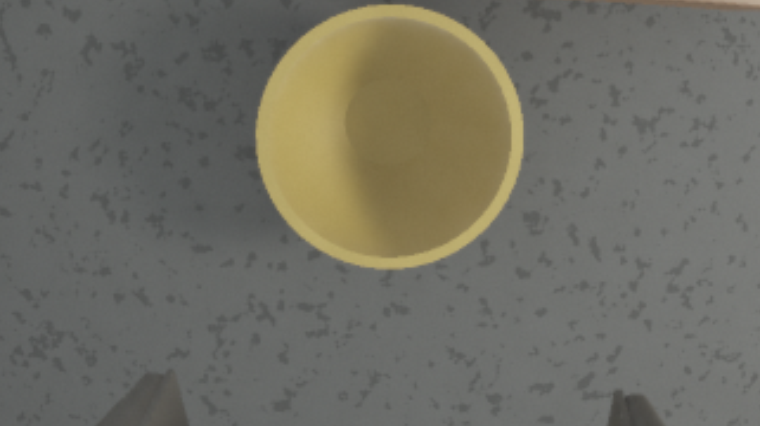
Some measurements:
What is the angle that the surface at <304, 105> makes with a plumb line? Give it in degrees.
31 degrees.
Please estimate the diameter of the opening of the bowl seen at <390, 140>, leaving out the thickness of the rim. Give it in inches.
3.7 inches.
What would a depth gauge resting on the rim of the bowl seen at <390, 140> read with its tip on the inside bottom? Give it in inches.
2.1 inches.
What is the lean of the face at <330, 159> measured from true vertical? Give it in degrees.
41 degrees.
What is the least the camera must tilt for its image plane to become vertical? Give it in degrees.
75 degrees.
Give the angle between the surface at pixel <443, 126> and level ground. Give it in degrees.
45 degrees.
